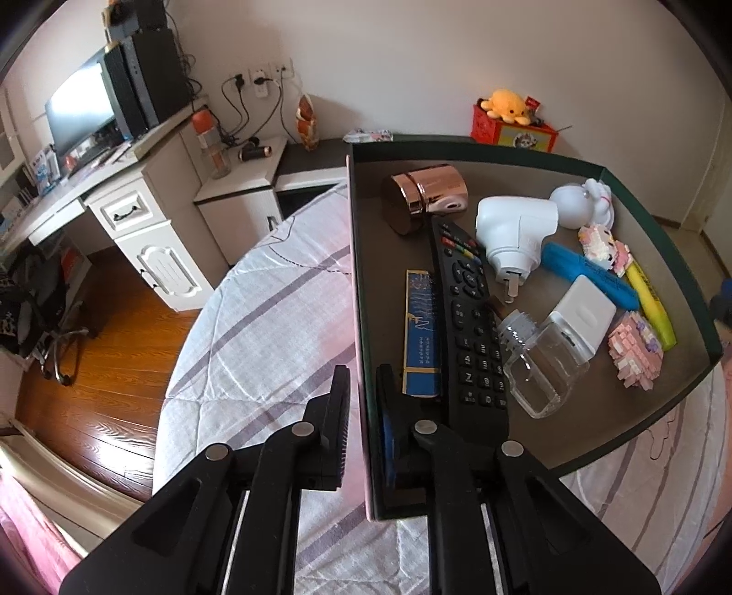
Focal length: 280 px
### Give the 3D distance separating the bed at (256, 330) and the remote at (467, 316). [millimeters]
around 124 mm

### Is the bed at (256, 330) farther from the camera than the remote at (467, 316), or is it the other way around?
the bed

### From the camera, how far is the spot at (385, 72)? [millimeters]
around 811 mm

